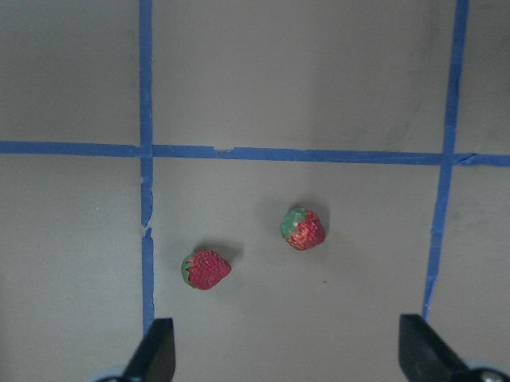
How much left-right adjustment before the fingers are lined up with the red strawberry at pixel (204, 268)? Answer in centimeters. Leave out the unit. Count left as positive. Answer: 5.3
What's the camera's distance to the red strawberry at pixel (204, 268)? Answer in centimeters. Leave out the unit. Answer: 28.5
